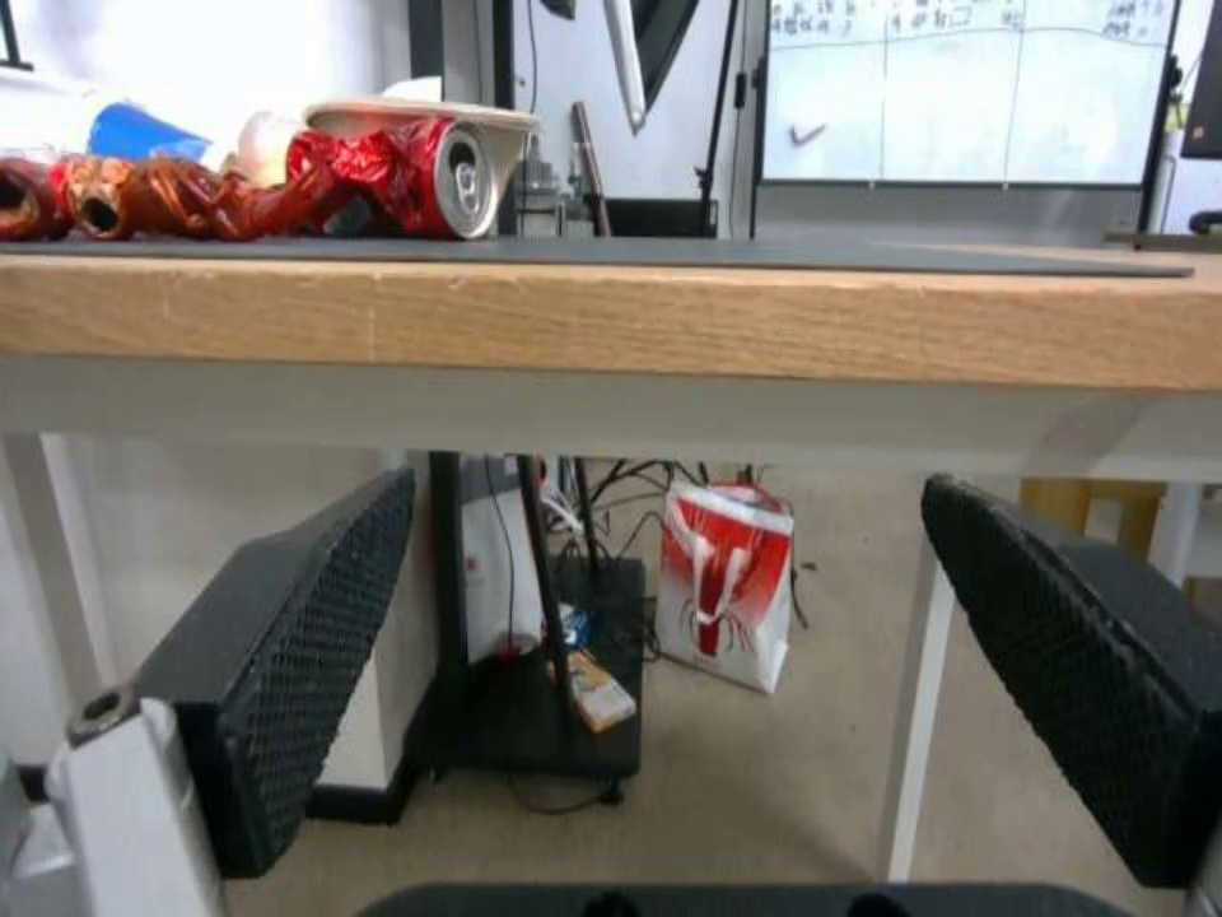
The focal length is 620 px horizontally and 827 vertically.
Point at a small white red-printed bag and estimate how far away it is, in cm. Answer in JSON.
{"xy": [727, 533], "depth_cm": 134.8}
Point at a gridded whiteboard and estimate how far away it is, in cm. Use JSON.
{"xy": [889, 91], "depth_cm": 234.8}
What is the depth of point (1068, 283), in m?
0.168
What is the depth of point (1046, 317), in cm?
16.8
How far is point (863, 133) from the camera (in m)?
2.388
